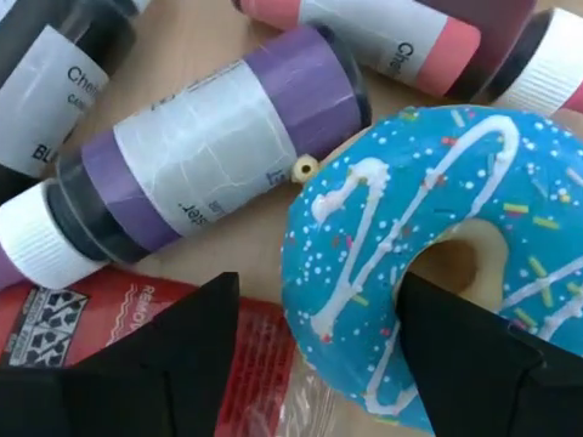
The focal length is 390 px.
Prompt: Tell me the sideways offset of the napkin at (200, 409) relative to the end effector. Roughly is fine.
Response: No napkin in view

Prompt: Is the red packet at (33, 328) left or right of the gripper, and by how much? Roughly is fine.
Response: Left: 8 cm

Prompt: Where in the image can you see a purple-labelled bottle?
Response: (192, 157)

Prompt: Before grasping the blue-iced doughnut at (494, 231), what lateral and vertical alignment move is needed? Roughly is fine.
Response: Right: 4 cm and up: 2 cm

